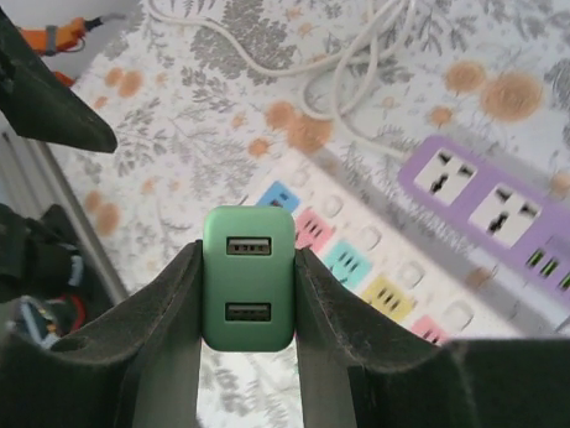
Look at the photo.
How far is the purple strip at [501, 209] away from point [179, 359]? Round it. 31 cm.
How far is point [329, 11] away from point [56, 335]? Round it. 45 cm.
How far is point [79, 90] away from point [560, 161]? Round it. 59 cm.
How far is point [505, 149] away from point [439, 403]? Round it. 38 cm.
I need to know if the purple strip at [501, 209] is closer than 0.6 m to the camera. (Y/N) Y.
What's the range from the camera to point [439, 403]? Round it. 4 cm.
